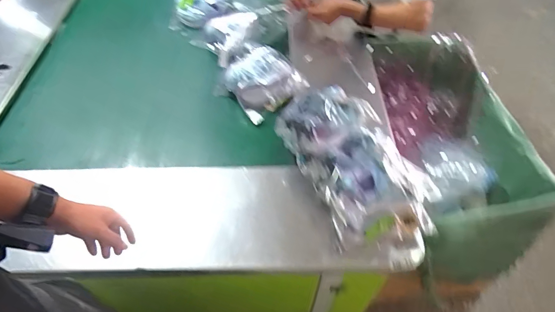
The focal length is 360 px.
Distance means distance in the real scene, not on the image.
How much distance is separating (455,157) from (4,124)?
137.5cm

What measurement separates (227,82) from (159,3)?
614 millimetres

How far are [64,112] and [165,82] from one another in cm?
30.7

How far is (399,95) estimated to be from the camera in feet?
4.703

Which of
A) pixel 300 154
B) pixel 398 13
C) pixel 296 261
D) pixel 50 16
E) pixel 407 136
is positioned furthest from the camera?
pixel 50 16

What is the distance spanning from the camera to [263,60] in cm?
104.2

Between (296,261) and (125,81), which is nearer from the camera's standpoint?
(296,261)

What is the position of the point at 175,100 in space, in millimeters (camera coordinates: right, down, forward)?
(-310, -167, 1092)

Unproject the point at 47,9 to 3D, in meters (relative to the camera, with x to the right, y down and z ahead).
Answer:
(-0.930, -0.590, 1.455)

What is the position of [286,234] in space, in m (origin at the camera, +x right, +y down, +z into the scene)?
(0.019, 0.166, 0.767)

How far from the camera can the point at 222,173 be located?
33.33 inches

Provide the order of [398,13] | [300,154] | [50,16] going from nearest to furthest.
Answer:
[300,154] → [398,13] → [50,16]

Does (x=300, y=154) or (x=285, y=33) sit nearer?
(x=300, y=154)

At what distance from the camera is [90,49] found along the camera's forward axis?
48.31 inches

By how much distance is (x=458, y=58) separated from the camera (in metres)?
1.332

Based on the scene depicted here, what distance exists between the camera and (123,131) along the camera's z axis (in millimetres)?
1073

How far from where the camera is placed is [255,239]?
0.746 meters

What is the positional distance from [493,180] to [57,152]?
4.255 feet

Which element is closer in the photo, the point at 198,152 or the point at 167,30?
the point at 198,152

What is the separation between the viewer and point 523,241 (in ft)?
3.343

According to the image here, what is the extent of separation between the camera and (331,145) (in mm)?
733

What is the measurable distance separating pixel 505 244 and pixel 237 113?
2.852 ft

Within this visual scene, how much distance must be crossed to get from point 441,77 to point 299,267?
1008mm
